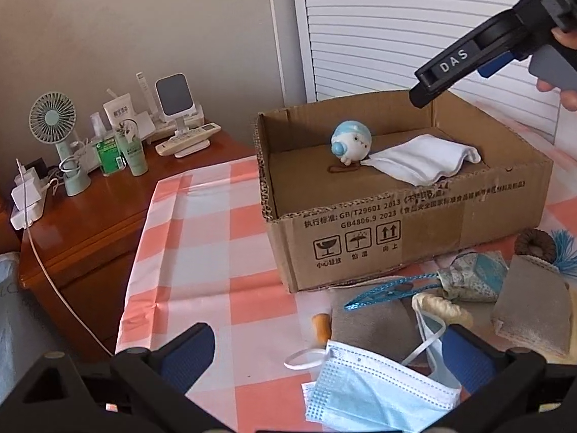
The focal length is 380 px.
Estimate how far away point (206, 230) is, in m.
0.386
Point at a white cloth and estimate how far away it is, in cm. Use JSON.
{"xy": [424, 159], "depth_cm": 40.4}
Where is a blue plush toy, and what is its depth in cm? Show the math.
Pixel: (351, 141)
Opposite edges: (336, 156), (366, 126)
Size in the image = √((366 − 336)² + (156 − 126)²) = 42 px
Actual size ≈ 4.8 cm
Distance = focal length × actual size / size in the image = 380 × 4.8 / 42 = 43.4 cm
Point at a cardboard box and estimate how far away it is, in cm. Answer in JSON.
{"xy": [345, 225], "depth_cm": 27.0}
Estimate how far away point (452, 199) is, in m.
0.279
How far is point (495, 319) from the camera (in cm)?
24.3
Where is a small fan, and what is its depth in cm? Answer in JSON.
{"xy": [52, 118], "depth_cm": 54.9}
